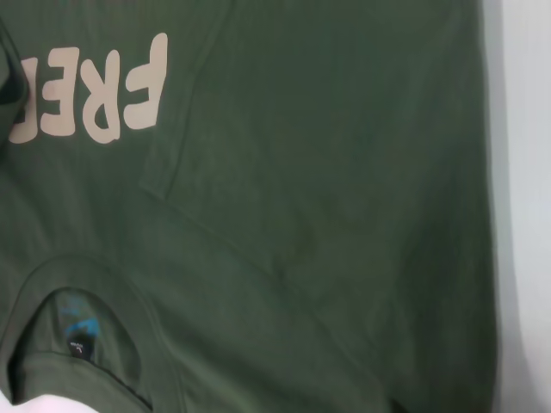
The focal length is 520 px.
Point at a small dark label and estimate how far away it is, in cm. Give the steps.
Location: (81, 343)
Endpoints: (80, 334), (80, 358)
Apparent size = 358 - 334 = 24 px
Physical size ≈ 1.5 cm
Depth = focal length * physical size / apparent size = 520 * 1.5 / 24 = 32.5 cm
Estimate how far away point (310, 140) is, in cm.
22.4
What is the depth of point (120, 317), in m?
0.303
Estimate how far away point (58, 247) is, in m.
0.340
